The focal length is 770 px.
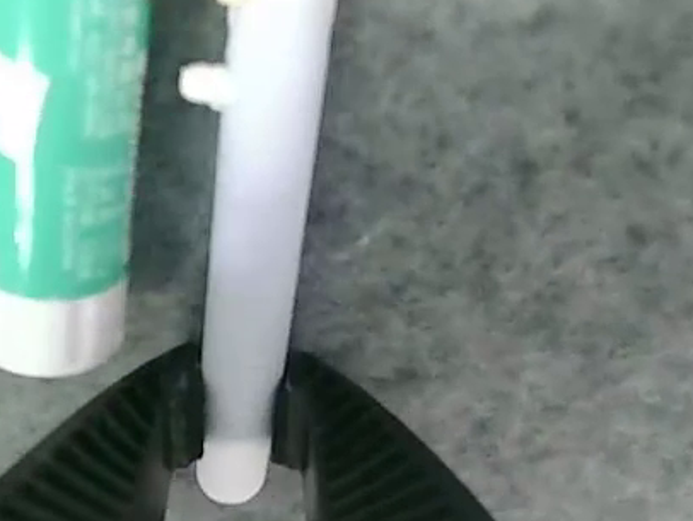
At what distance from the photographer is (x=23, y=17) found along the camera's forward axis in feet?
0.26

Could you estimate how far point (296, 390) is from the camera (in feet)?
0.37

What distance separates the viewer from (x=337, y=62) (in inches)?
3.95

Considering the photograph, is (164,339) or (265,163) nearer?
(265,163)

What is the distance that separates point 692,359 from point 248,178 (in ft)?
0.25

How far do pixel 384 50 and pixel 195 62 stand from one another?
25mm

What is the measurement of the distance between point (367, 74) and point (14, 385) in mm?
77

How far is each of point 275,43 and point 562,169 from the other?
1.80 inches

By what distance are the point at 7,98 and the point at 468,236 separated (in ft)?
0.21

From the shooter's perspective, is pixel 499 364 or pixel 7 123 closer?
pixel 7 123

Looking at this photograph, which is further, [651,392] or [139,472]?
[651,392]

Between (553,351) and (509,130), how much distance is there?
0.123 ft

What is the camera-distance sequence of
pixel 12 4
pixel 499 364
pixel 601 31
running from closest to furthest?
pixel 12 4 → pixel 601 31 → pixel 499 364

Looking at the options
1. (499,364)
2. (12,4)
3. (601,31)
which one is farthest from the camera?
(499,364)

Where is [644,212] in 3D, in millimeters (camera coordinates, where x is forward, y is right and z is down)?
(111, 41, -7)

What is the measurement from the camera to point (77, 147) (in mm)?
86

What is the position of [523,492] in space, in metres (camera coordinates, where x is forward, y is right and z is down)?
(0.137, 0.030, 0.040)

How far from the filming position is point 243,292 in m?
0.10

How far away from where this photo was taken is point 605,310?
0.390 ft

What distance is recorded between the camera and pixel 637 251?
11.4 cm

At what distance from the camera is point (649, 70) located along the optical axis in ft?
0.33

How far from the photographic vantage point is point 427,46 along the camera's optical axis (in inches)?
3.92

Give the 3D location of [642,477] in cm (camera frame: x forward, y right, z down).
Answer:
(13.5, 5.0, 3.6)
